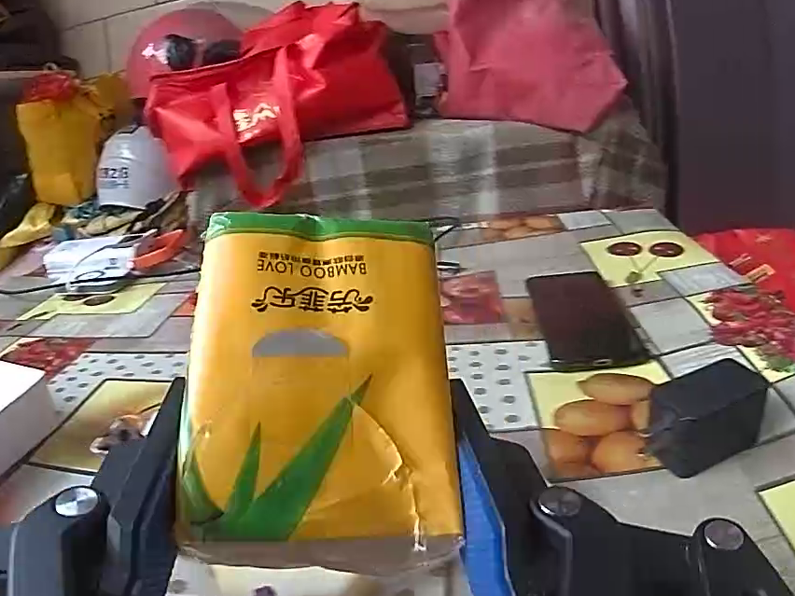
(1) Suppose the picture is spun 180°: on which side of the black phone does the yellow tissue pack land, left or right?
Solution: right
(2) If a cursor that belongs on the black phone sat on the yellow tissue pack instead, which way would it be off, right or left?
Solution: left
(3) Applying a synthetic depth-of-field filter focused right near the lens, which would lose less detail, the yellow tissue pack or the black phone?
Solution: the yellow tissue pack
